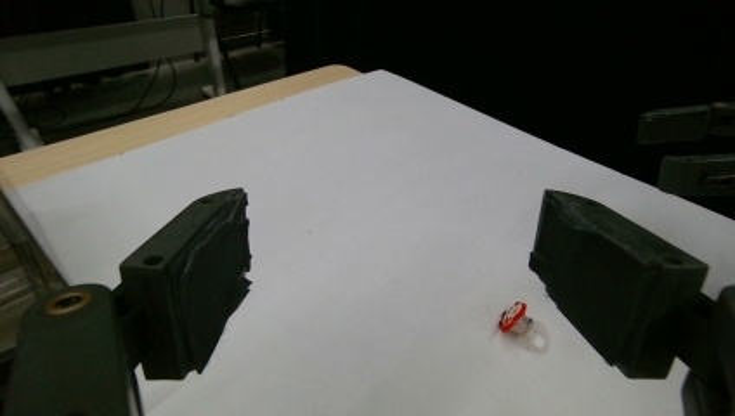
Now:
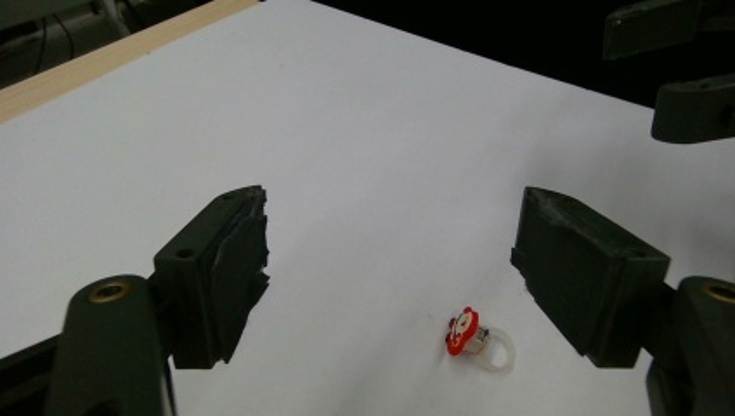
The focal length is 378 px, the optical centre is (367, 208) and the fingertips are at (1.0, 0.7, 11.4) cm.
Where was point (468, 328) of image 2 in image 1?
[517, 311]
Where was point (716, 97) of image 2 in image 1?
[699, 168]
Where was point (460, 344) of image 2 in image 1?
[511, 322]
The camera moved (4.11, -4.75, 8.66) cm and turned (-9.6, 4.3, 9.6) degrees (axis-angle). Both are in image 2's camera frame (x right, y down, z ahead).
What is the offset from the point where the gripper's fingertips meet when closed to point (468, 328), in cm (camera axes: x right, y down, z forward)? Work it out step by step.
In image 1: (517, 311)
Lens distortion: small
Corrected for the turn = (517, 311) rotated by (9.6, -4.3, -9.6) degrees = (491, 221)
Shift in y = 221 - 328 = -107 px
Pixels from centre = 221 - 208 = 13 px
Depth = (focal length * move down - pixels from centre * move ahead) / shift = (378 * (-4.75) - 13 * 8.66) / (-107) = (-1795.5 - 112.58) / (-107) = -1908.08 / (-107) = 17.8 cm
Right of the camera = (x - centre x) * depth / focal length = (468 - 367) * 17.8 / 378 = 4.8 cm
Down from the camera = (y - centre y) * depth / focal length = (328 - 208) * 17.8 / 378 = 5.7 cm
Offset = (right, down, depth) - fingertips = (4.8, 5.7, 17.8) - (1.0, 0.7, 11.4) = (3.8, 5.0, 6.4) cm
Between the fingers? no
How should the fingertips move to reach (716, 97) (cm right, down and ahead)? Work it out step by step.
In image 1: (699, 168)
Lens distortion: small
Corrected for the turn = (699, 168) rotated by (9.6, -4.3, -9.6) degrees = (649, 54)
Shift in x = 649 - 716 = -67 px
Pixels from centre = 649 - 367 = 282 px
Depth = (focal length * move right - pixels from centre * move ahead) / shift = (378 * 4.11 - 282 * 8.66) / (-67) = (1553.58 - 2442.12) / (-67) = -888.54 / (-67) = 13.3 cm
Right of the camera = (x - centre x) * depth / focal length = (716 - 367) * 13.3 / 378 = 12.3 cm
Down from the camera = (y - centre y) * depth / focal length = (97 - 208) * 13.3 / 378 = -3.9 cm
Offset = (right, down, depth) - fingertips = (12.3, -3.9, 13.3) - (1.0, 0.7, 11.4) = (11.3, -4.6, 1.9) cm
Between the fingers? no
